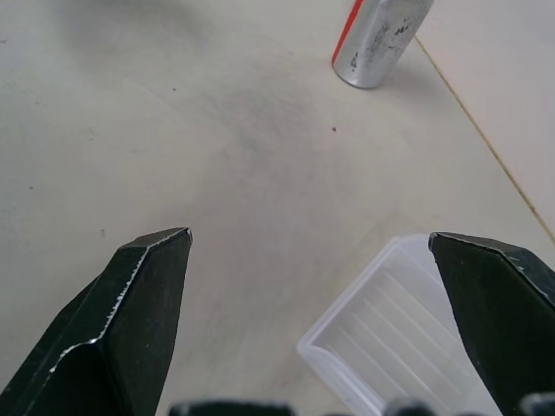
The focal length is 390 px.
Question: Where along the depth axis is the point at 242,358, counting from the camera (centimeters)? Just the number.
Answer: 22

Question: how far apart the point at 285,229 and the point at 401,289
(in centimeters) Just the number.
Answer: 9

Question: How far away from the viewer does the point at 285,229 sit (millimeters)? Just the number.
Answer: 261

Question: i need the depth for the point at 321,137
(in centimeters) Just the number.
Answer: 31

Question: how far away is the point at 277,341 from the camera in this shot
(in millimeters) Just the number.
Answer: 224

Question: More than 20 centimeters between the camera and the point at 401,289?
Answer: yes

